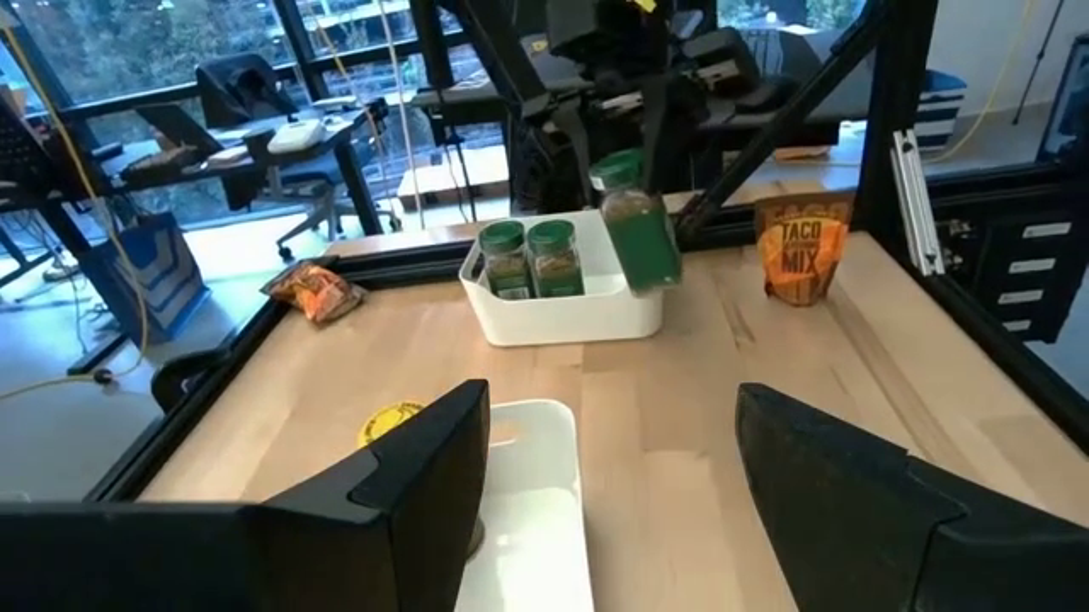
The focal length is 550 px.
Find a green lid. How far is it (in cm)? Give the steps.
Pixel: (618, 170)
Edge pixels: (591, 174), (642, 165)
Apparent size = √((642 - 591)² + (174 - 165)²) = 52 px
True size ≈ 3.6 cm
Distance = focal length · true size / apparent size = 550 · 3.6 / 52 = 38.1 cm
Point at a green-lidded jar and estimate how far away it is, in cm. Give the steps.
Pixel: (553, 252)
Edge pixels: (548, 221), (561, 296)
Apparent size = √((561 - 548)² + (296 - 221)²) = 76 px
True size ≈ 7.2 cm
Distance = focal length · true size / apparent size = 550 · 7.2 / 76 = 52.1 cm
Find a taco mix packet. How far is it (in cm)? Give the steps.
Pixel: (803, 221)
Edge pixels: (804, 194), (804, 305)
Apparent size = 305 - 194 = 111 px
True size ≈ 10.7 cm
Distance = focal length · true size / apparent size = 550 · 10.7 / 111 = 53.0 cm
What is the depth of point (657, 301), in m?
0.521
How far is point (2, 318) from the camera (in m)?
2.967
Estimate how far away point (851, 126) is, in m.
0.815
